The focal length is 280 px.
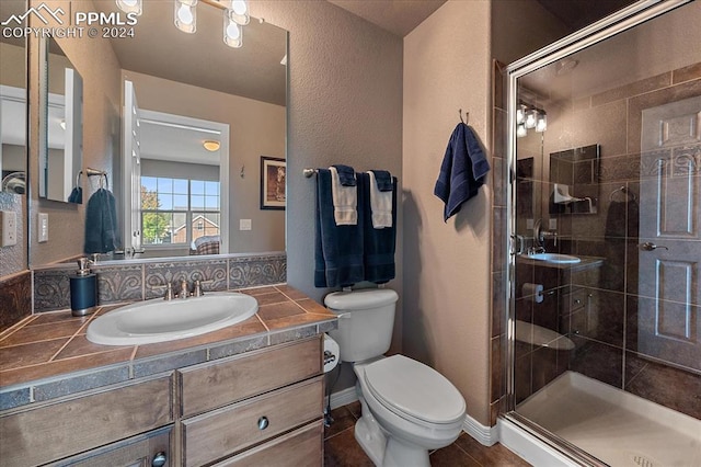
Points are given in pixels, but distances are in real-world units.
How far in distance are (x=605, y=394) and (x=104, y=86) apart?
3.08 meters

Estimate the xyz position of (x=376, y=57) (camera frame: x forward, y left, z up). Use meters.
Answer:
(1.79, -0.17, 1.13)

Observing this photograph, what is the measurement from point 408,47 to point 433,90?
1.45 ft

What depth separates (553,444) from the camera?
129cm

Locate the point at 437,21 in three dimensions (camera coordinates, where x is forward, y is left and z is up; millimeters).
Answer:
(1642, -513, 1248)

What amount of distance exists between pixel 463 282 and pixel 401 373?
1.93ft

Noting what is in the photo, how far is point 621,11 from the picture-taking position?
109cm

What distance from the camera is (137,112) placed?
121 centimetres

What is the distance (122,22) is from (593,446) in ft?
9.40

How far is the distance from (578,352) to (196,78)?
2.73 m

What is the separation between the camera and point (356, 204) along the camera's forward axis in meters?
1.56

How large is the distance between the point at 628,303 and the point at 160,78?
9.25 ft

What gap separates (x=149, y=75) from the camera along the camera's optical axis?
47.8 inches

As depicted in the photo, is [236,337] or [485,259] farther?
[485,259]

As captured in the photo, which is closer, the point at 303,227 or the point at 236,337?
the point at 236,337

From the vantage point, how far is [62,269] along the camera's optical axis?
3.44 feet

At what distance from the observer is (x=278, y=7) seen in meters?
1.47

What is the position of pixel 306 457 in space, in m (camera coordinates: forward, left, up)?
(0.98, 0.16, -0.79)

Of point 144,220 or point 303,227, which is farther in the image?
point 303,227

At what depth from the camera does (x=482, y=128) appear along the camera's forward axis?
1427 mm

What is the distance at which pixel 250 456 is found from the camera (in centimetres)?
87

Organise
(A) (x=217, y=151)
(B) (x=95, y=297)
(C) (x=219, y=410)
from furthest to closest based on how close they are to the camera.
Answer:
1. (A) (x=217, y=151)
2. (B) (x=95, y=297)
3. (C) (x=219, y=410)

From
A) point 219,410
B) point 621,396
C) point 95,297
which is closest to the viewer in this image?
point 219,410
